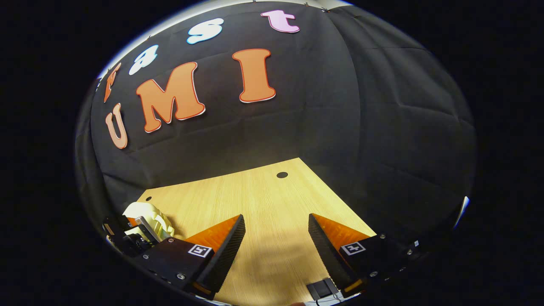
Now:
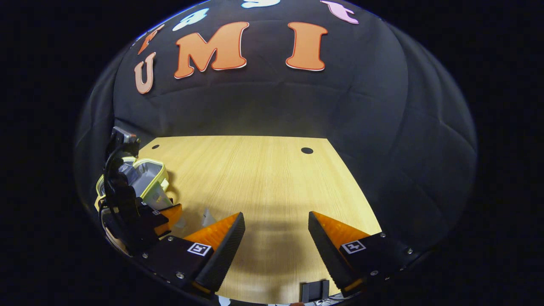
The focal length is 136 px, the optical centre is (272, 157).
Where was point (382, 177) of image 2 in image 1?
[363, 175]
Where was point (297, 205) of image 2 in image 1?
[283, 227]
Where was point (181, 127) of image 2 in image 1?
[165, 176]
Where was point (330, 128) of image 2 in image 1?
[298, 147]
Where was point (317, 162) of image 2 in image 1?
[293, 182]
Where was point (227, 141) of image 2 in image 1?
[210, 183]
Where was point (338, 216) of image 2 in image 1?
hidden
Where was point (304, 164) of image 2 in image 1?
[281, 188]
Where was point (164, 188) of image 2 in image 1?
[170, 233]
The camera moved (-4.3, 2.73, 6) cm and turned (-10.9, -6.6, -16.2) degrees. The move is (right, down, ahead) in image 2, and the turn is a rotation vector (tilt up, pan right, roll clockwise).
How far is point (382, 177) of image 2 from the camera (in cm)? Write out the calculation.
In image 1: (363, 175)
Lens distortion: too large to triangulate
Depth by eye ~ 55.2 cm
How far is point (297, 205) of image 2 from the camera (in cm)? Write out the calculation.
In image 1: (283, 227)
Lens distortion: too large to triangulate
Depth by eye ~ 33.5 cm
